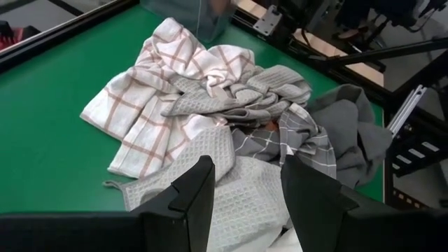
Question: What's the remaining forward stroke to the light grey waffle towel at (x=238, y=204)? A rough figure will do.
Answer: Roughly 13 cm.

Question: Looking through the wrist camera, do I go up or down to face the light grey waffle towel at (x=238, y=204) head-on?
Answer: Down.

